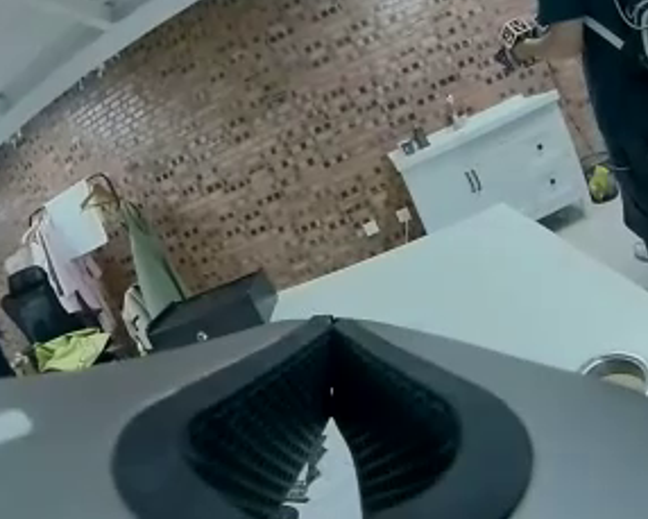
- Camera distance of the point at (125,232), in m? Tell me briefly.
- The camera sees the point at (125,232) at a depth of 2.57 m.
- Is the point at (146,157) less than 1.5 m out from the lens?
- no
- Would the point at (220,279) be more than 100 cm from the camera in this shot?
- yes
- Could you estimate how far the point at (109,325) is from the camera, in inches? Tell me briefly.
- From the lens, the point at (109,325) is about 95 in away.
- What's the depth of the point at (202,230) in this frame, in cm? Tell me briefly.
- The camera sees the point at (202,230) at a depth of 248 cm.
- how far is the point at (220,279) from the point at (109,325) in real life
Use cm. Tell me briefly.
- The real-world distance between the point at (109,325) and the point at (220,279) is approximately 91 cm.
